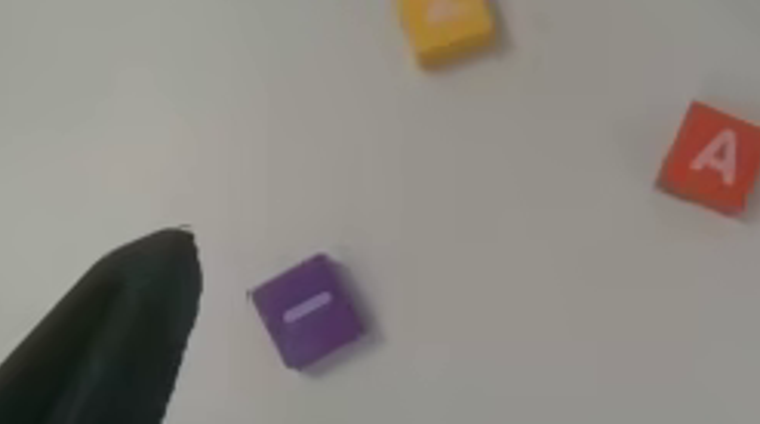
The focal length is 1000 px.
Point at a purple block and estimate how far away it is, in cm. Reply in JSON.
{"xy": [306, 305], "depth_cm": 34.0}
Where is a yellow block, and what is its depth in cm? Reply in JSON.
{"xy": [444, 1], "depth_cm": 35.1}
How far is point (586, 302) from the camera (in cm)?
35.3
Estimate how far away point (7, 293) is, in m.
0.36
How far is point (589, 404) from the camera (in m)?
0.35
